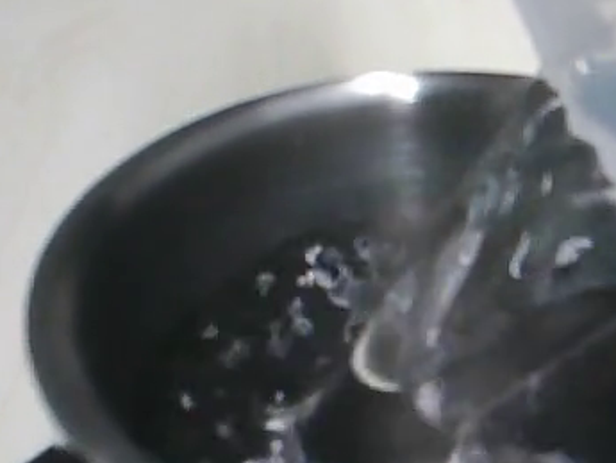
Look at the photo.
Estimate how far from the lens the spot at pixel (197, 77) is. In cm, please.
Its depth is about 33.8cm.
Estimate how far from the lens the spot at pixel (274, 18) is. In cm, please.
Its depth is about 37.8cm.
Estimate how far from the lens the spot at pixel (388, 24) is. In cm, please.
Its depth is about 37.8cm.
